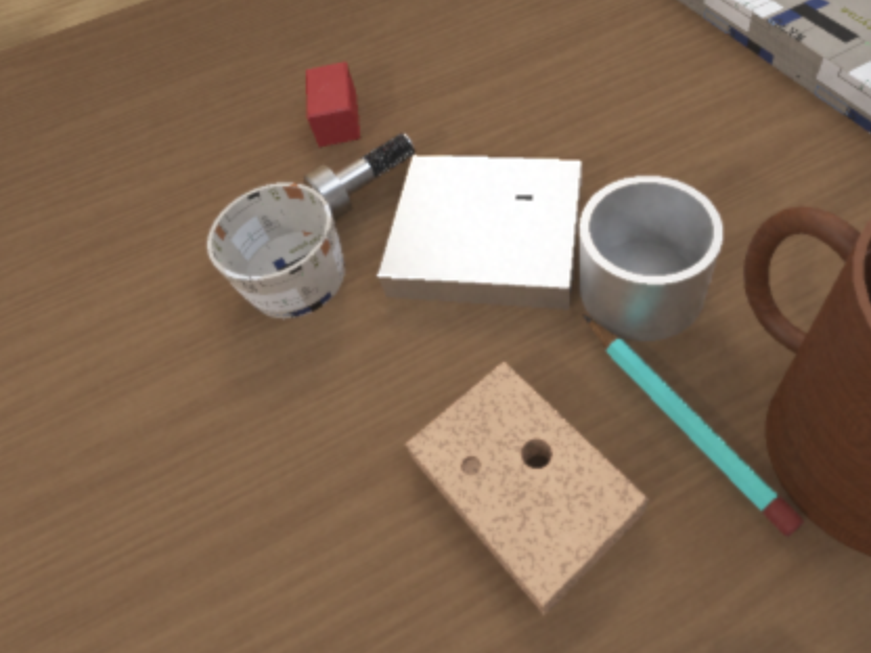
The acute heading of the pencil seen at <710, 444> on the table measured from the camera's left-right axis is 57°.
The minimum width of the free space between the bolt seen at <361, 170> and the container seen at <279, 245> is 0.8 centimeters.
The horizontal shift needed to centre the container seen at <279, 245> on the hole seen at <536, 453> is 17.0 centimeters.
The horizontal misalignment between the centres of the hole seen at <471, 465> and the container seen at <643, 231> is 12.7 centimeters.
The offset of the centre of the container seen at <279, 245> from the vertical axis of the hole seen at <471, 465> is 15.4 centimeters.
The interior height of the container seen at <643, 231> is 4.5 centimeters.
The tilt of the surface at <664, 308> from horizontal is 89°.
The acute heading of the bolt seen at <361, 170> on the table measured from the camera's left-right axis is 37°.
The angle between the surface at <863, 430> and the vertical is 0°.
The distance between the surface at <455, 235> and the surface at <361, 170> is 7.5 centimeters.
